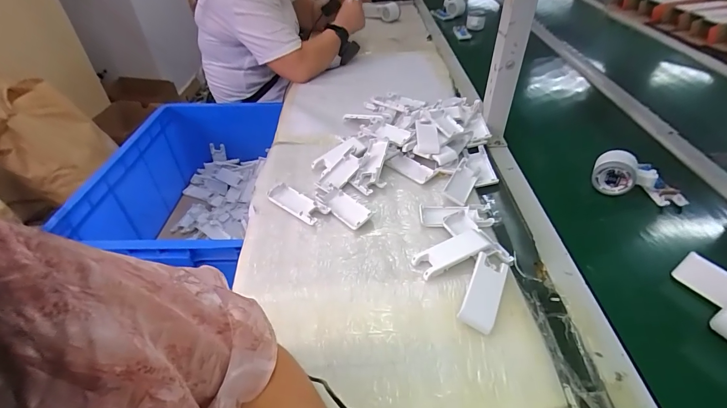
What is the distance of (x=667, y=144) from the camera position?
73.5cm

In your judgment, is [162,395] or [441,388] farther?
[441,388]

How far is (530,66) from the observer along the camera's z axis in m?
1.103

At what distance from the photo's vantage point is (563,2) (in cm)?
201.1

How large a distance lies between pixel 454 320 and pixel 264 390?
22.4 centimetres

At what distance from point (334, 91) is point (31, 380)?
85.6 centimetres

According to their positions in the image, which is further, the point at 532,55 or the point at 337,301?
the point at 532,55

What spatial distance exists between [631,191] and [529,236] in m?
0.229

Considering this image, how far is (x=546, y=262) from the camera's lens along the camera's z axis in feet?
1.596

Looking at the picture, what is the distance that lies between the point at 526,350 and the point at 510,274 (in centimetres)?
9.6

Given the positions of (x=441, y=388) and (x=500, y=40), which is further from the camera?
(x=500, y=40)

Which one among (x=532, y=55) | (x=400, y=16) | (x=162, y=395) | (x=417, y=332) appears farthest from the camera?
(x=400, y=16)

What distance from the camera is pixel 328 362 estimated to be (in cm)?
38.2

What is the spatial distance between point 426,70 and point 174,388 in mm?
911

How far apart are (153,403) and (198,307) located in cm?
7.0

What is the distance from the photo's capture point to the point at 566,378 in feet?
1.223

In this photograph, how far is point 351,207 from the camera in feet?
1.814

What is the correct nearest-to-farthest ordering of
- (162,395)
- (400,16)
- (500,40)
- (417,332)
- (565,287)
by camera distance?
(162,395), (417,332), (565,287), (500,40), (400,16)

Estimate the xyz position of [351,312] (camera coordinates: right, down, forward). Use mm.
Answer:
(-14, 126, 422)

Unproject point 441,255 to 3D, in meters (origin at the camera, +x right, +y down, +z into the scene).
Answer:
(0.101, 0.067, 0.471)

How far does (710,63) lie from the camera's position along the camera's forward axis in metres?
1.066

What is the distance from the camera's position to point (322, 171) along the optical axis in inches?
25.15

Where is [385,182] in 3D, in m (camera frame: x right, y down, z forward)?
(0.036, -0.035, 0.594)
